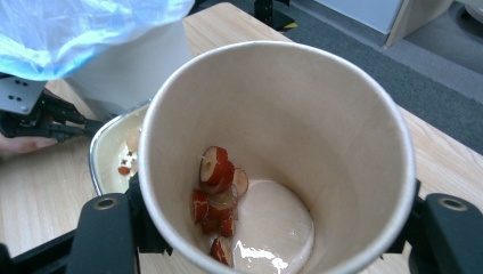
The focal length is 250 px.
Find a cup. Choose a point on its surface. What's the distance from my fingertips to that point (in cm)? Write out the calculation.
Where the fingertips would meet: pixel (260, 151), depth ≈ 11.2 cm
Cup: pixel (272, 99), depth ≈ 12.3 cm
Forward = object depth − fingertip depth = 12.3 − 11.2 = 1.1 cm
Right of the fingertips ≈ 0.7 cm
Down from the fingertips ≈ -2.5 cm
Straight-line distance = √(forward² + right² + down²) = √(1.1² + 0.7² + (-2.5)²) = 2.8 cm
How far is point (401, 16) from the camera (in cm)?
130.5
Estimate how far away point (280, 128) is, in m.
0.141
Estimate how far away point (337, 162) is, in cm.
11.3
